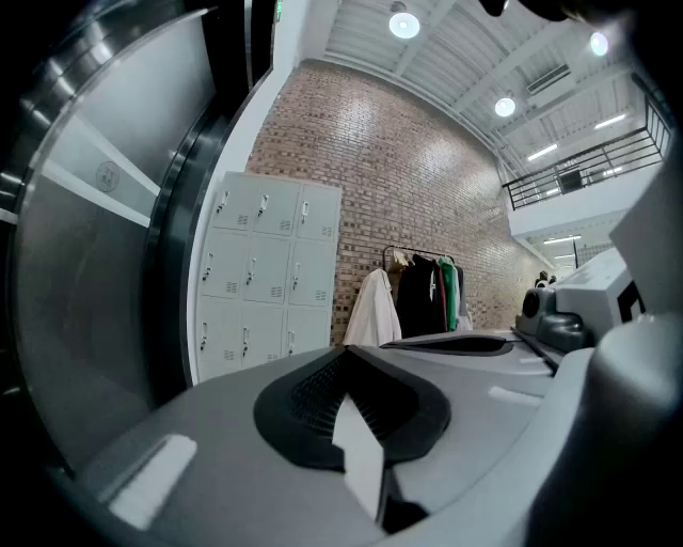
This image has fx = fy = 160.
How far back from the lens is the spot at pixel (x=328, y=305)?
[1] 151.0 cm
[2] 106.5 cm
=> [2]
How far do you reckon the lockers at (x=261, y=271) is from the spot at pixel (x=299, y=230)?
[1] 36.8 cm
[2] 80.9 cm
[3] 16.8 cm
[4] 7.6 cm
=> [1]
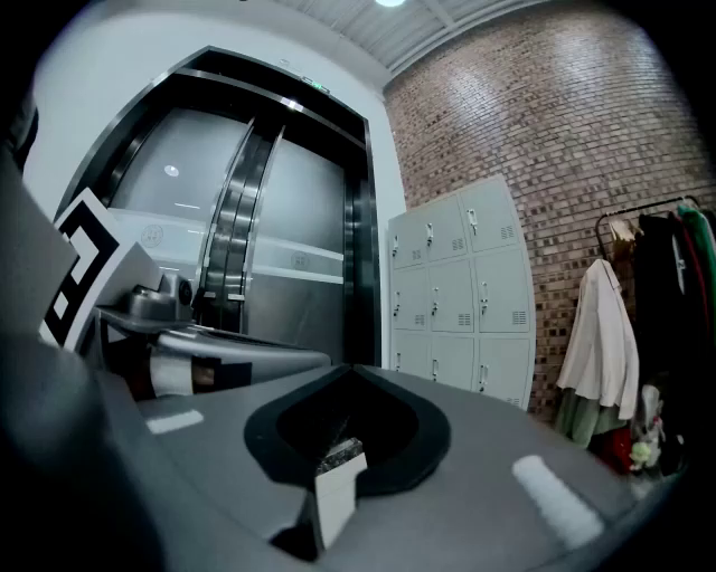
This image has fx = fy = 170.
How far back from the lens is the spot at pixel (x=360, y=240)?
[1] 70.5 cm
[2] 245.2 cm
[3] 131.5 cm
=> [3]
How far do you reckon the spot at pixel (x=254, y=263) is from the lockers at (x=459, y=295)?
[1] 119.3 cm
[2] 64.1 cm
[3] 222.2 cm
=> [1]
